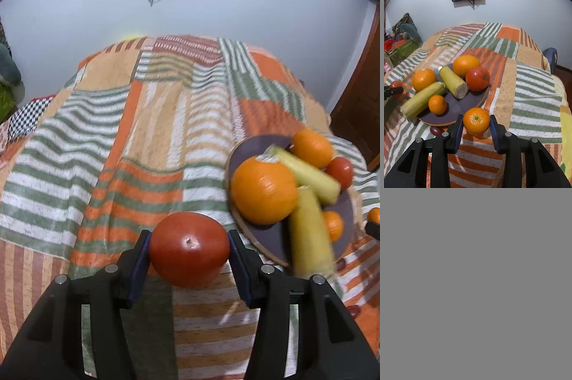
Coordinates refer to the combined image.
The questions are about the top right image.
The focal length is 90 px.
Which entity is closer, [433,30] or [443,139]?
[443,139]

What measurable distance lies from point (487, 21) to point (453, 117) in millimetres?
1252

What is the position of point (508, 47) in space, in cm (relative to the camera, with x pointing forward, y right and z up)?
(30.7, 12.2, 18.6)

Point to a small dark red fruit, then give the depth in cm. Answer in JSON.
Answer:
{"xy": [436, 131], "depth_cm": 13.2}

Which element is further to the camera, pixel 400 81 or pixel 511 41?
pixel 511 41

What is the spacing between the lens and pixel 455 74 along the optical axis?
0.192 m

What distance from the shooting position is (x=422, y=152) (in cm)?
5.3

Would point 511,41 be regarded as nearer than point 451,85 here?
No

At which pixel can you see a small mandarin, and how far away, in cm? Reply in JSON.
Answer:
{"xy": [476, 120], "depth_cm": 10.1}

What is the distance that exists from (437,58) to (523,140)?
38.5 centimetres

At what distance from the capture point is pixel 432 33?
1.056 metres

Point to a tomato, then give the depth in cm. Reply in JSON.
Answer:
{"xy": [478, 78], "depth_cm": 15.4}

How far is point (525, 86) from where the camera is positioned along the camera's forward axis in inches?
7.42

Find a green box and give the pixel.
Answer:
[403, 50]

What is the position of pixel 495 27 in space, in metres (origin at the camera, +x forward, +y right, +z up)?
(0.418, 0.109, 0.393)

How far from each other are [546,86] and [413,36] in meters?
1.720

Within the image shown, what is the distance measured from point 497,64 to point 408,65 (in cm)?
40.0

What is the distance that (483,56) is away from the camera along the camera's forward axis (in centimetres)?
29.1

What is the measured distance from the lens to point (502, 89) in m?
0.185

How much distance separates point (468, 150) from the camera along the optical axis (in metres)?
0.114

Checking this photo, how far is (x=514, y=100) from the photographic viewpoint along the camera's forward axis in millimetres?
163
